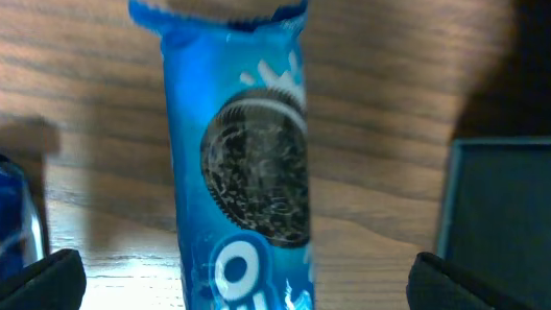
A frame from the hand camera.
how far forward along the tool axis is the blue snack bar @ (233, 60) relative to the finger tips
=> I'd say 1.9 cm.
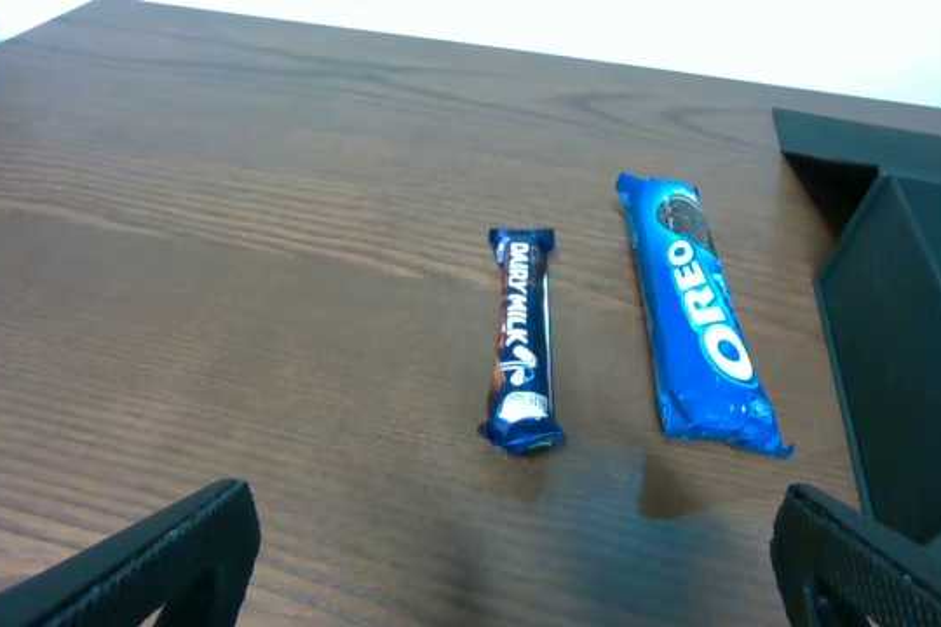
how far forward along the tool axis is the blue snack bar @ (713, 406) relative to the finger tips
=> I'd say 12.8 cm.
